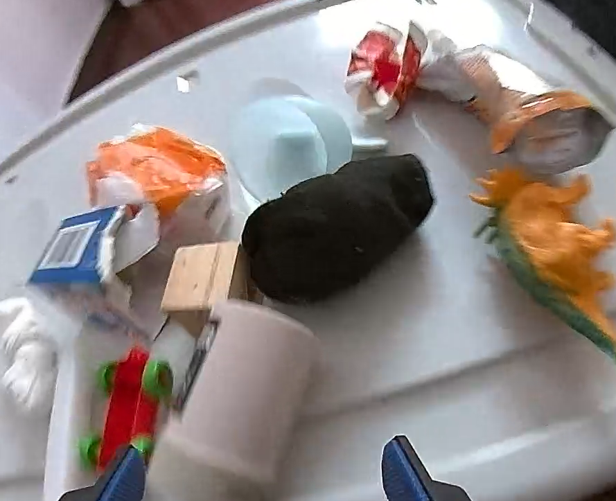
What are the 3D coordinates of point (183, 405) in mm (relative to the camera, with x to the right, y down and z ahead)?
(-46, 57, 145)

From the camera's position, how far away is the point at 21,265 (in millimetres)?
303

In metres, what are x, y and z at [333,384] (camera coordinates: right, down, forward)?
(0.012, 0.060, 0.185)

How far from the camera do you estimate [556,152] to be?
0.178m

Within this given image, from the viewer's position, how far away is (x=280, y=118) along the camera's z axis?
21.1cm

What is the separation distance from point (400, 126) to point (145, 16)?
175.6 centimetres

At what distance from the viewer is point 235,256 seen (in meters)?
0.195

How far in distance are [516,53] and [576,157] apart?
0.155 m

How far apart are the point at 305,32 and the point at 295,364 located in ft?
1.050

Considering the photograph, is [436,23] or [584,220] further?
[436,23]

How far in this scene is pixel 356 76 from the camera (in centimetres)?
26.3

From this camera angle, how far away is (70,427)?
6.84 inches

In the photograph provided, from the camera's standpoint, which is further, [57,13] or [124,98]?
[57,13]

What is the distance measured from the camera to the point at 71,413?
0.178m

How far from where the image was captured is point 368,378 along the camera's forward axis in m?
0.182

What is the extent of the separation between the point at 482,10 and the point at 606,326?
1.027ft

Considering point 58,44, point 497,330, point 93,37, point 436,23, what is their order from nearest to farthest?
1. point 497,330
2. point 436,23
3. point 58,44
4. point 93,37

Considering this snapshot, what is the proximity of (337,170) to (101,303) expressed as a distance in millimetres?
139

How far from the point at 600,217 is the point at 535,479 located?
0.468 ft

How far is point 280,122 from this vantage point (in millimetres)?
211

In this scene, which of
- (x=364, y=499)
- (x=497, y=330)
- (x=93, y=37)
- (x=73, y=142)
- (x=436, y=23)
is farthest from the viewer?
(x=93, y=37)

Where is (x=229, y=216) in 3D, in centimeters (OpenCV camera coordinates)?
(-4.7, -2.1, 25.7)

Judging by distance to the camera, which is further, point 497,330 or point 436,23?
point 436,23
